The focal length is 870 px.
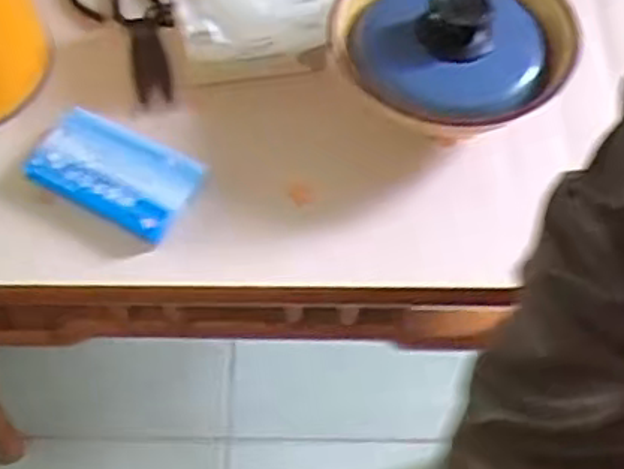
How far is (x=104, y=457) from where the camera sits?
1.165 m

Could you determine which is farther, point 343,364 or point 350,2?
point 343,364

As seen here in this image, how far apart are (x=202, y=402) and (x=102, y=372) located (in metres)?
0.139

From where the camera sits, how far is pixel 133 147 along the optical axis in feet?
2.256

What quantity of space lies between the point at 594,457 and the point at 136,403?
34.67 inches

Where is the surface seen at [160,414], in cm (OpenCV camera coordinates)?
(-20.5, 24.3, 116.8)

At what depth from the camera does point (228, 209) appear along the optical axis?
0.689 meters

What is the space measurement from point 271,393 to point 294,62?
1.797 feet

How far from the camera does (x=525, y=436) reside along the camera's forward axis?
1.234 ft

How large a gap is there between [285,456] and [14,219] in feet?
2.052

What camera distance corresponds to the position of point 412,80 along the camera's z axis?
65.9cm

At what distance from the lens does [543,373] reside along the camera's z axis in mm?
362

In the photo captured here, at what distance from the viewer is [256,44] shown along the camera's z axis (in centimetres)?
72.2

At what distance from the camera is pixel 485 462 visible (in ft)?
1.274

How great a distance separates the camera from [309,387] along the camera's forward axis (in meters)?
1.158

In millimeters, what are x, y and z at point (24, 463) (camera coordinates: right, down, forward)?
(-385, 307, 1149)

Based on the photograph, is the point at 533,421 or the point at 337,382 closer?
the point at 533,421

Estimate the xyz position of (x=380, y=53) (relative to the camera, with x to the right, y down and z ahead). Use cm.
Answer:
(5.1, -13.5, 65.8)

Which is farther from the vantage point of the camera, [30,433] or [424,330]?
[30,433]

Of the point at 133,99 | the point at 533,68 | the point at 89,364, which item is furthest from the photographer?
the point at 89,364

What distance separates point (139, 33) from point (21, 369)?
0.548 m

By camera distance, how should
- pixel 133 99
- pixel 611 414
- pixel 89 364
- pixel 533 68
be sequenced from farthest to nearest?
pixel 89 364 → pixel 133 99 → pixel 533 68 → pixel 611 414

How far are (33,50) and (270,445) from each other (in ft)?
2.120
